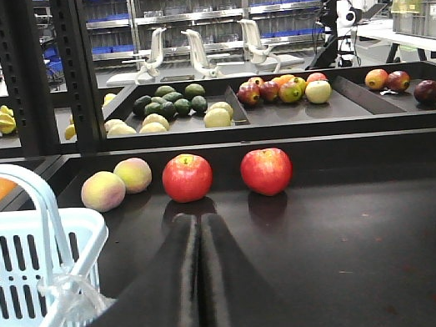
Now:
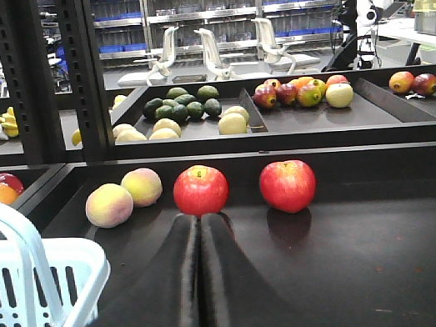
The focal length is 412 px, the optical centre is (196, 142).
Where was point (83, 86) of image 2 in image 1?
[77, 82]
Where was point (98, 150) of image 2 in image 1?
[92, 142]
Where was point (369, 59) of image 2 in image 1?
[349, 58]
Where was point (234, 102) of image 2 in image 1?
[220, 99]
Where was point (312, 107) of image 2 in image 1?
[292, 103]
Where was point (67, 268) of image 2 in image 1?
[70, 234]
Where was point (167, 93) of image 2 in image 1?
[155, 91]
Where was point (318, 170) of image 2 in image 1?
[294, 157]
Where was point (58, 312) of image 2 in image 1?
[68, 258]
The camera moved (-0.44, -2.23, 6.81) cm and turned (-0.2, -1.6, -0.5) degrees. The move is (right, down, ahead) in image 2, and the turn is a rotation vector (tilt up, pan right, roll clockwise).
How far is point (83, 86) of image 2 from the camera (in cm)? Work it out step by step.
Match in image 1: (77, 82)
Lens distortion: small
Corrected for the turn = (77, 82) rotated by (0.2, 1.6, 0.5) degrees = (90, 80)
Disparity in x = 90 − 83 = 7 px, too small to triangulate
Estimated depth ≈ 84.0 cm
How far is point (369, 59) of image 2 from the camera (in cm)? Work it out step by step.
Match in image 1: (349, 58)
Lens distortion: small
Corrected for the turn = (349, 58) rotated by (0.2, 1.6, 0.5) degrees = (363, 57)
Disparity in x = 363 − 369 = -6 px, too small to triangulate
Estimated depth ≈ 216.9 cm
